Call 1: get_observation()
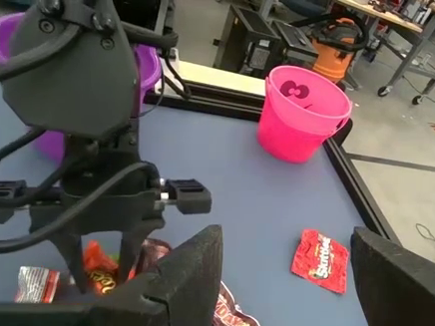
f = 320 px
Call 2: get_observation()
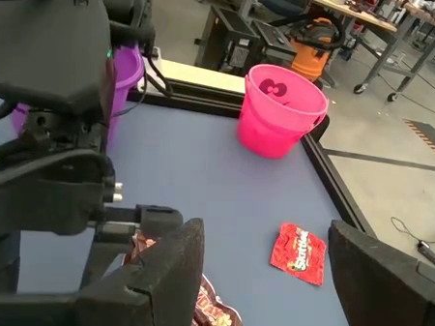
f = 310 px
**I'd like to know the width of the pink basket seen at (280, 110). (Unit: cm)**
Approximately 13.7cm.

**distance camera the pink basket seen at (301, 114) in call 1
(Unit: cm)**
Approximately 48.0cm.

